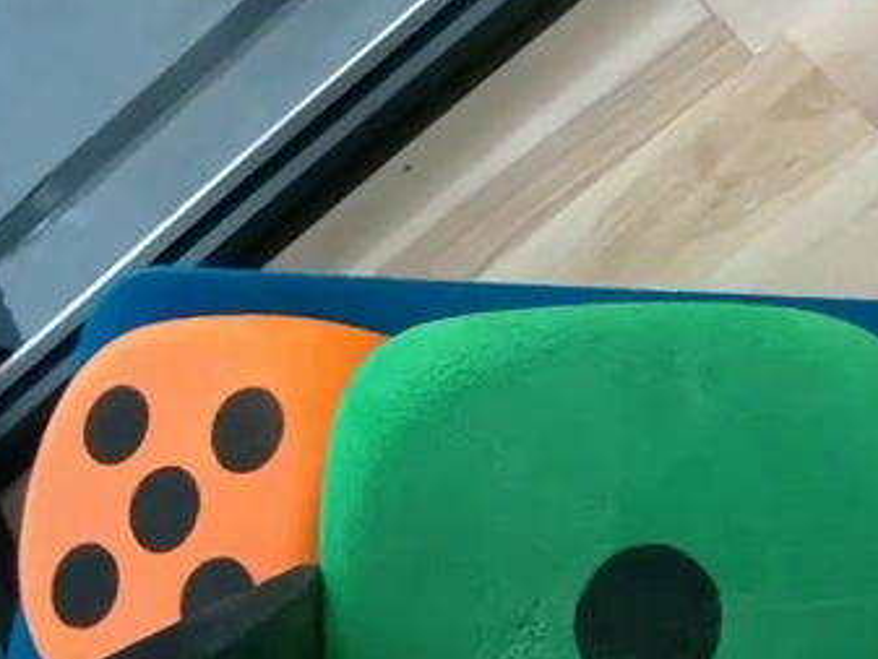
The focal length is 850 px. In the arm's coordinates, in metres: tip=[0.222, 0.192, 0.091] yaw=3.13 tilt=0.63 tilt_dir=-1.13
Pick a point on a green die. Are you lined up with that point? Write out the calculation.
Green die: at (631, 652)
Where the gripper would land if lowered vertically: (637, 594)
Offset right in the picture ~ 0.002 m
Offset up in the picture ~ -0.007 m
Picture right, in the arm's axes = (cos(yaw), sin(yaw)) = (cos(3.13), sin(3.13)) = (-1.000, 0.012)
Picture up, in the arm's axes = (-sin(yaw), cos(yaw)) = (-0.012, -1.000)
Move = offset right * picture right + offset up * picture up = 0.002 * (-1.000, 0.012) + (-0.007) * (-0.012, -1.000) = (-0.002, 0.007) m
Target = tip + move = (0.222, 0.192) + (-0.002, 0.007) = (0.220, 0.199) m
Length of the move = sqrt((-0.002)**2 + 0.007**2) = 0.007 m
Lined up (within 0.02 m)? 0.007 < 0.02, so yes
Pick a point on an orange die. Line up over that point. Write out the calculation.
Orange die: at (175, 493)
Where the gripper would land if lowered vertically: (637, 594)
Offset right in the picture ~ -0.094 m
Offset up in the picture ~ 0.020 m
Picture right, in the arm's axes = (cos(yaw), sin(yaw)) = (cos(3.13), sin(3.13)) = (-1.000, 0.012)
Picture up, in the arm's axes = (-sin(yaw), cos(yaw)) = (-0.012, -1.000)
Move = offset right * picture right + offset up * picture up = -0.094 * (-1.000, 0.012) + 0.020 * (-0.012, -1.000) = (0.094, -0.021) m
Target = tip + move = (0.222, 0.192) + (0.094, -0.021) = (0.316, 0.171) m
Length of the move = sqrt(0.094**2 + (-0.021)**2) = 0.096 m
Lined up before moving (within 0.02 m)? 0.096 >= 0.02, so no
